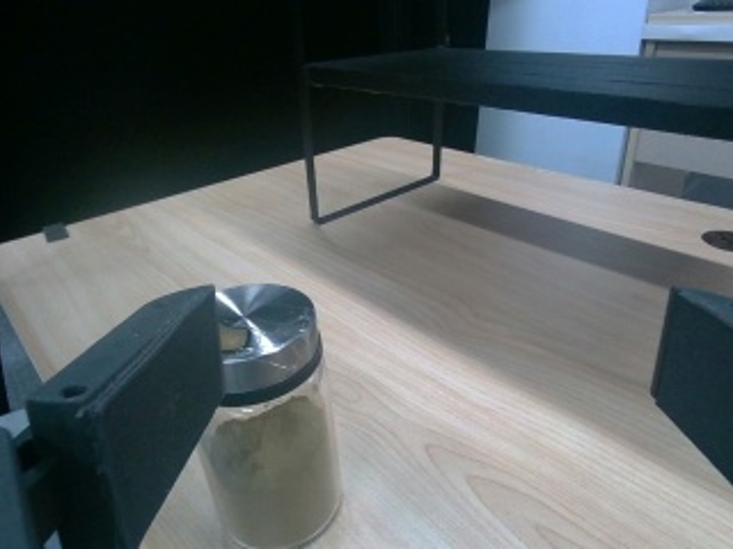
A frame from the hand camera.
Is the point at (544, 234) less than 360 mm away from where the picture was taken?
no

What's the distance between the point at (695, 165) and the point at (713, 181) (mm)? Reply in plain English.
Just about 78 mm.

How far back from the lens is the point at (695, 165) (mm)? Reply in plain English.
The camera is 1534 mm from the point at (695, 165).

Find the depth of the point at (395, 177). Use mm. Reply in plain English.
Its depth is about 848 mm.

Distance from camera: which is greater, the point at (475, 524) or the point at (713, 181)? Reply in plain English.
The point at (713, 181) is deeper.

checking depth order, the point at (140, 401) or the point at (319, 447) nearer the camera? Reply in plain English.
The point at (140, 401) sits closer.

